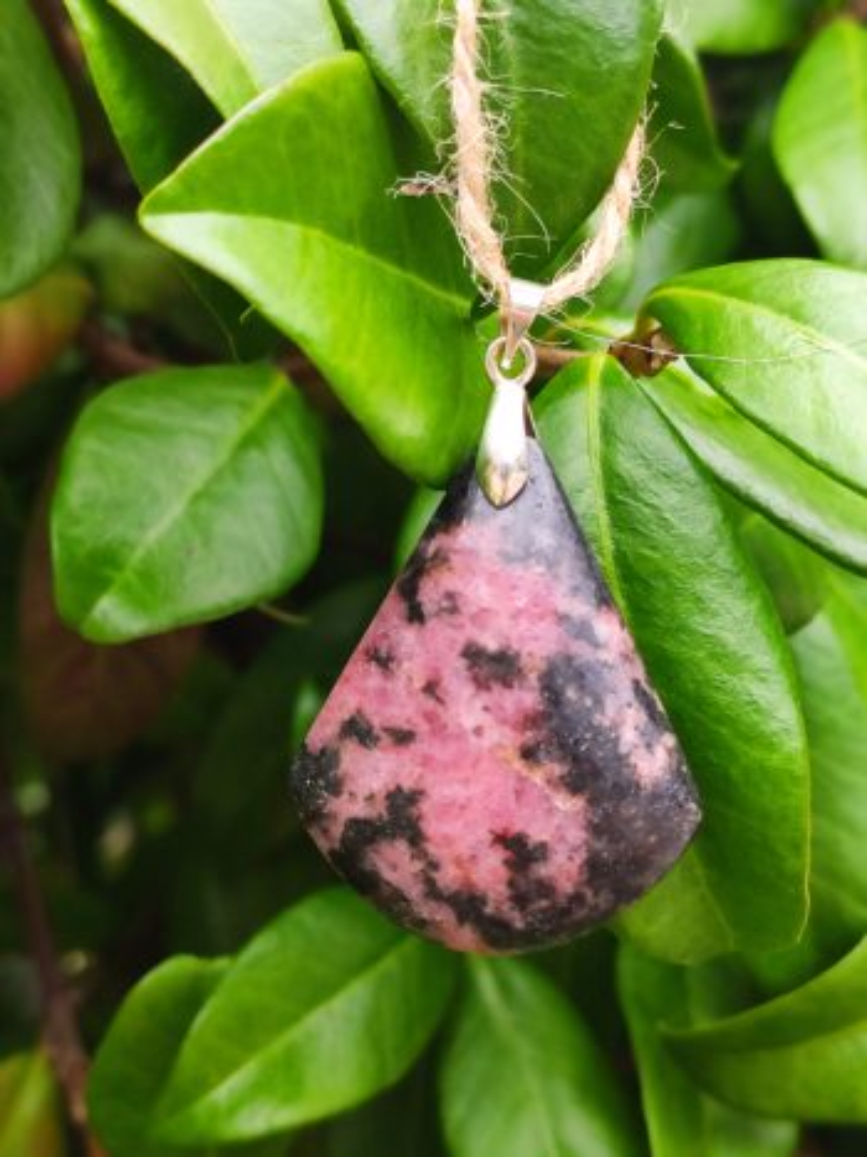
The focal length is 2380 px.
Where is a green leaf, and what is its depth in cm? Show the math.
Position in the image: (694, 660)
Edge pixels: (605, 358), (769, 947)
Span in the image = sqrt((769 - 605)^2 + (947 - 358)^2) = 611 px
Real span ≈ 5.0 cm
Distance = focal length * real span / span in the image = 2380 * 5.0 / 611 = 19.5 cm
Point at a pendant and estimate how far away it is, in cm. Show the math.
Position in the image: (496, 732)
Edge pixels: (496, 950), (501, 400)
Span in the image = sqrt((501 - 496)^2 + (950 - 400)^2) = 550 px
Real span ≈ 4.2 cm
Distance = focal length * real span / span in the image = 2380 * 4.2 / 550 = 18.2 cm
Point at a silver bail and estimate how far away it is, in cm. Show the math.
Position in the image: (506, 427)
Edge pixels: (499, 506), (523, 338)
Span in the image = sqrt((523 - 499)^2 + (506 - 338)^2) = 170 px
Real span ≈ 1.3 cm
Distance = focal length * real span / span in the image = 2380 * 1.3 / 170 = 18.2 cm
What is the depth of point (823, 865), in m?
0.224
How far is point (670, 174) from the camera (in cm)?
23.6
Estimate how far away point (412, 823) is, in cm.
18.3
